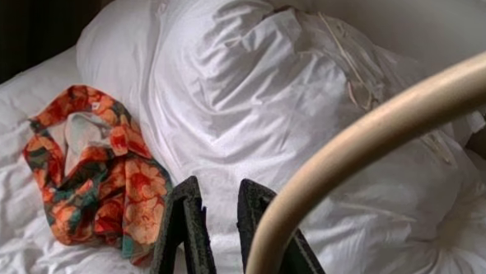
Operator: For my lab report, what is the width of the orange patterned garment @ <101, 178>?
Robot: Close to 22.7 centimetres.
